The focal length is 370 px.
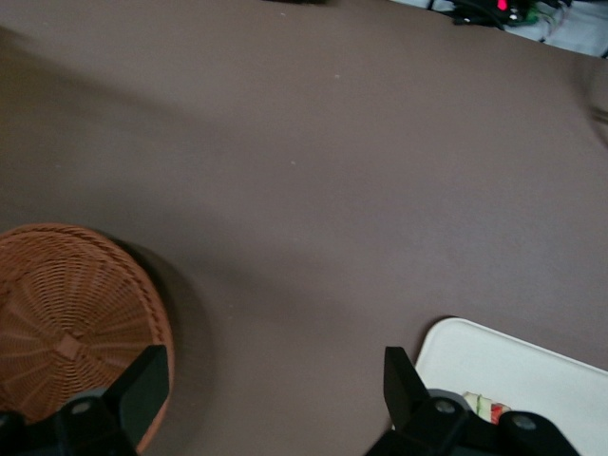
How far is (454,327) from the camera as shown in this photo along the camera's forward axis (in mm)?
401

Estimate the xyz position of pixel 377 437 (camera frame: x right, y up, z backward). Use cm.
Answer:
(7.9, -22.9, -41.0)

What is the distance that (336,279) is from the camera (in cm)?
41.9

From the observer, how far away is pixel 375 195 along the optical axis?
41.7 centimetres

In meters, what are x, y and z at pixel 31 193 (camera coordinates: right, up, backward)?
(-0.349, 0.050, -0.464)

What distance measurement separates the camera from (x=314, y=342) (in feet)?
1.379

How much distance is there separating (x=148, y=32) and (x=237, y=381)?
0.438 meters

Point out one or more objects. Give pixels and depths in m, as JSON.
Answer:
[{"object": "sandwich", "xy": [485, 406], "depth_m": 0.396}]

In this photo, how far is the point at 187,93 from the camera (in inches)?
17.56

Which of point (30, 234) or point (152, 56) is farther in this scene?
point (152, 56)

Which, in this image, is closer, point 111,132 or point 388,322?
point 388,322

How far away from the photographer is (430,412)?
10.1 centimetres

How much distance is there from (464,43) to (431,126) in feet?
0.331

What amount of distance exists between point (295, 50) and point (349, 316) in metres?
0.316

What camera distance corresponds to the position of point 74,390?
43.3 centimetres

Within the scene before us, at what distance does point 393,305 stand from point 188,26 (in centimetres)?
41.5

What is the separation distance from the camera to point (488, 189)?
40.4cm
